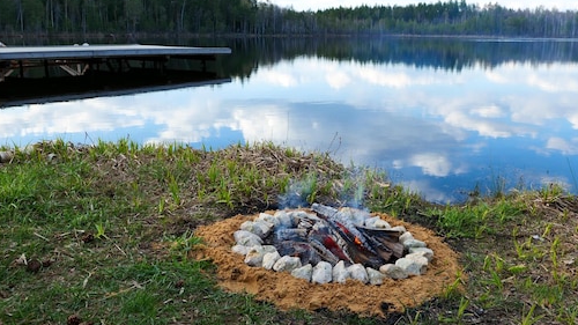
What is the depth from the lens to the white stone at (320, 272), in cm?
369.3
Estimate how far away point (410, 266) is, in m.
3.889
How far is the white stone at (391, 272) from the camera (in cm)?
381.4
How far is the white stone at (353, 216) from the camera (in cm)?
483.8
